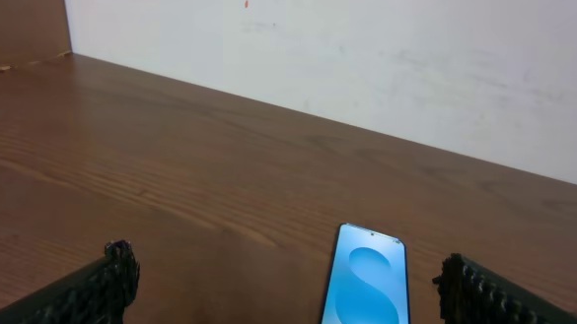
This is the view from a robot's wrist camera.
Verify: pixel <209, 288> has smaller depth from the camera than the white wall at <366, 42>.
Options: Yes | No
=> Yes
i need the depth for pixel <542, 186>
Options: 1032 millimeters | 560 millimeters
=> 560 millimeters
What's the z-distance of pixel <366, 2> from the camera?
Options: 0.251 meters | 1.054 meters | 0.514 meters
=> 0.514 meters
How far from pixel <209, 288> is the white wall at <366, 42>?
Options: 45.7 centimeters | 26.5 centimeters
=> 45.7 centimeters
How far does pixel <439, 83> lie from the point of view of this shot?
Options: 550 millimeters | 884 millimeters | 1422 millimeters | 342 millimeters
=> 550 millimeters
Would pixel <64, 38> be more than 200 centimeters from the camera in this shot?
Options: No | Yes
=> No
